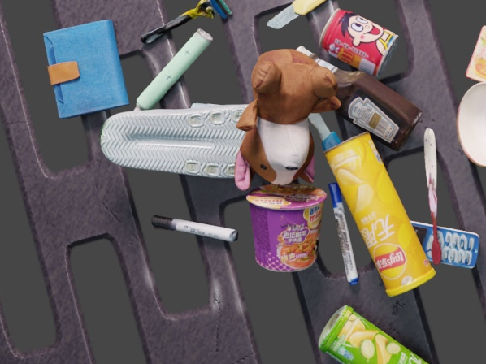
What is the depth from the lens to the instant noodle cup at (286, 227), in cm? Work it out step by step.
Opposite edges: (288, 184), (288, 272)
Physical size across the view ≈ 12.1 cm
Apparent size = 272 − 184 = 88 px
Focal length ≈ 750 px
Distance = focal length × physical size / apparent size = 750 × 12.1 / 88 = 103.1 cm
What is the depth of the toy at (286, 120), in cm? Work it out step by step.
Opposite edges: (286, 48), (244, 190)
Physical size across the view ≈ 19.6 cm
Apparent size = √((286 − 244)² + (190 − 48)²) = 148 px
Distance = focal length × physical size / apparent size = 750 × 19.6 / 148 = 99.3 cm
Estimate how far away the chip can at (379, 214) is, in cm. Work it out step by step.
Opposite edges: (344, 140), (413, 289)
Physical size across the view ≈ 22.1 cm
Apparent size = √((413 − 344)² + (289 − 140)²) = 164 px
Distance = focal length × physical size / apparent size = 750 × 22.1 / 164 = 101.1 cm
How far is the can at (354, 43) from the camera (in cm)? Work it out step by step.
Opposite edges: (325, 25), (389, 58)
Physical size across the view ≈ 9.9 cm
Apparent size = √((389 − 325)² + (58 − 25)²) = 72 px
Distance = focal length × physical size / apparent size = 750 × 9.9 / 72 = 103.1 cm
